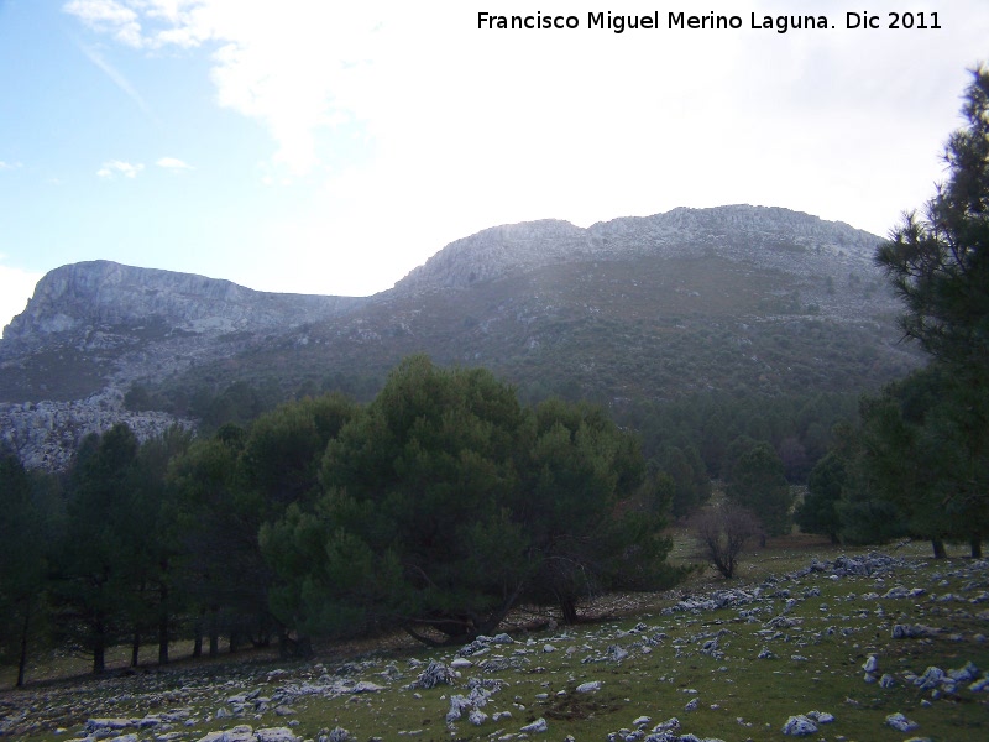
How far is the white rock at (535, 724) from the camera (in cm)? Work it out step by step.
Endpoints: (520, 729), (547, 724)
Real size ~ 31.7 cm
Apparent size = sqrt((547 - 520)**2 + (729 - 724)**2) = 27 px
Focal length ~ 650 px
Distance = focal length * real size / apparent size = 650 * 31.7 / 27 = 763.1 cm
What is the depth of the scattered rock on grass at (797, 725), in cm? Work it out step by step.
Endpoints: (781, 728), (817, 724)
Real size ~ 34.8 cm
Apparent size = sqrt((817 - 781)**2 + (728 - 724)**2) = 36 px
Distance = focal length * real size / apparent size = 650 * 34.8 / 36 = 628.3 cm
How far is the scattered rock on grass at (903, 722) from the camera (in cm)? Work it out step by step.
Endpoints: (887, 715), (914, 730)
Real size ~ 28.8 cm
Apparent size = sqrt((914 - 887)**2 + (730 - 715)**2) = 31 px
Distance = focal length * real size / apparent size = 650 * 28.8 / 31 = 603.9 cm
